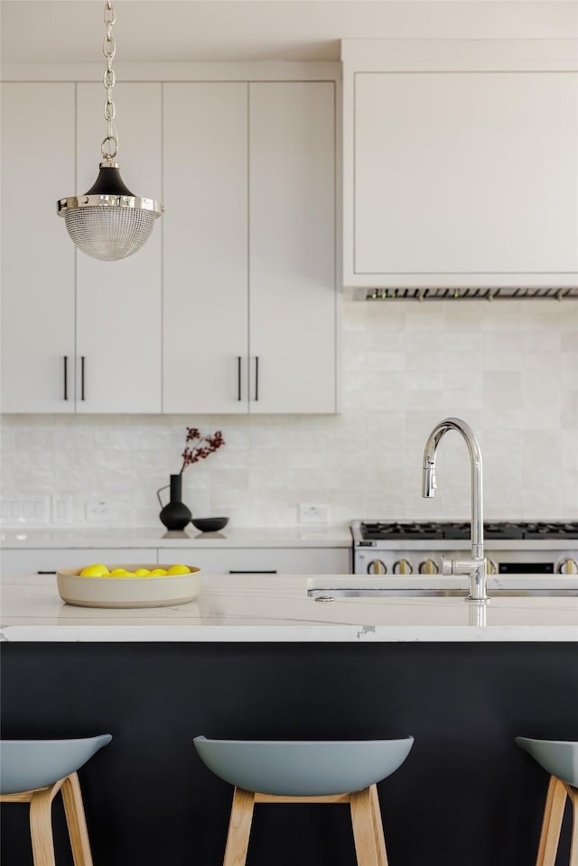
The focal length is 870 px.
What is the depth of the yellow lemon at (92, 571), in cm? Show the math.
Endpoints: (79, 572), (109, 572)
Actual size ≈ 6.9 cm
Size in the image = 109 - 79 = 30 px
Distance = focal length · actual size / size in the image = 870 · 6.9 / 30 = 200.1 cm
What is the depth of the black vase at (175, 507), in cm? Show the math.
Endpoints: (170, 475), (184, 530)
Actual size ≈ 23.7 cm
Size in the image = √((184 - 170)² + (530 - 475)²) = 57 px
Distance = focal length · actual size / size in the image = 870 · 23.7 / 57 = 361.7 cm
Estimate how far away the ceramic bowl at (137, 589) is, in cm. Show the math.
Endpoints: (57, 590), (201, 583)
Actual size ≈ 31.1 cm
Size in the image = √((201 - 57)² + (590 - 583)²) = 144 px
Distance = focal length · actual size / size in the image = 870 · 31.1 / 144 = 187.9 cm
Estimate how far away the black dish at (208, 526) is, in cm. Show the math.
Endpoints: (191, 523), (229, 520)
Actual size ≈ 15.3 cm
Size in the image = √((229 - 191)² + (523 - 520)²) = 38 px
Distance = focal length · actual size / size in the image = 870 · 15.3 / 38 = 350.3 cm
